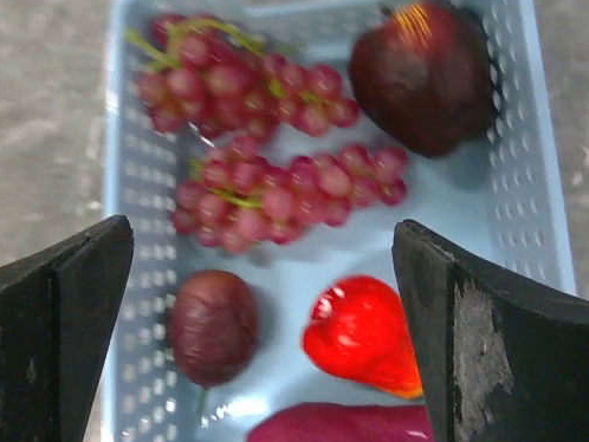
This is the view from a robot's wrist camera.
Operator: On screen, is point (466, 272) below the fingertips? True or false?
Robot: True
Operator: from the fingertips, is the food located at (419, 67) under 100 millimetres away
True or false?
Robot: False
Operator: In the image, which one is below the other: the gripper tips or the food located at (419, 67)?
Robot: The gripper tips
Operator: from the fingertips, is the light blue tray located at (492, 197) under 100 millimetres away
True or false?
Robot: False
